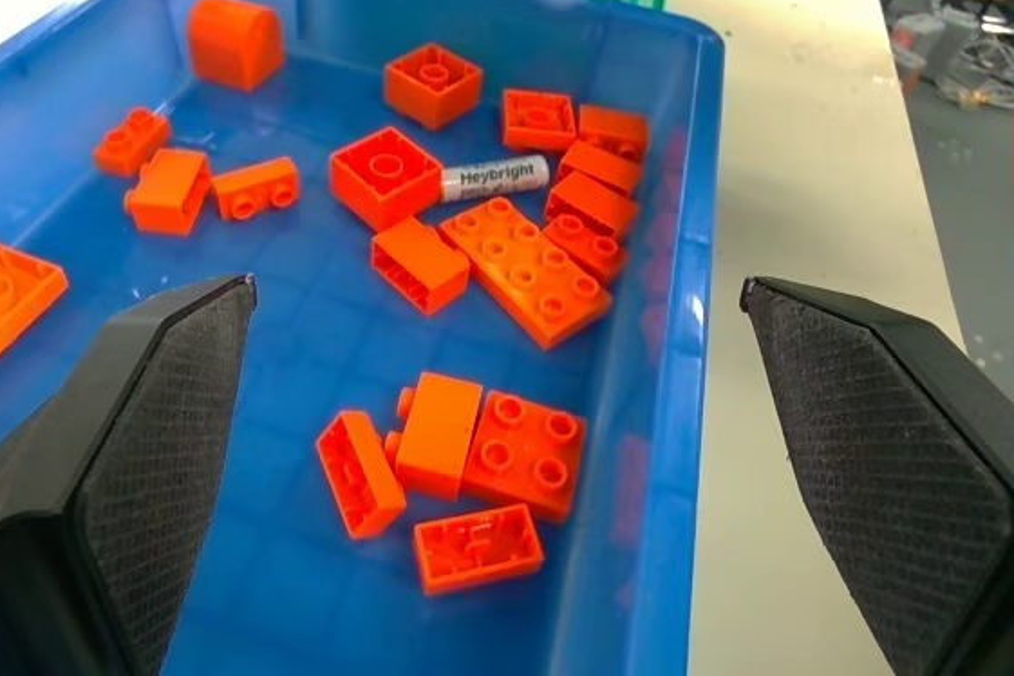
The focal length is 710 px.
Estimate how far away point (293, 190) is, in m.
0.266
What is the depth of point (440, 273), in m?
0.238
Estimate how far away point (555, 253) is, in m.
0.252
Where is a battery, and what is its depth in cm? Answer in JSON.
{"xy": [514, 174], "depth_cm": 28.0}
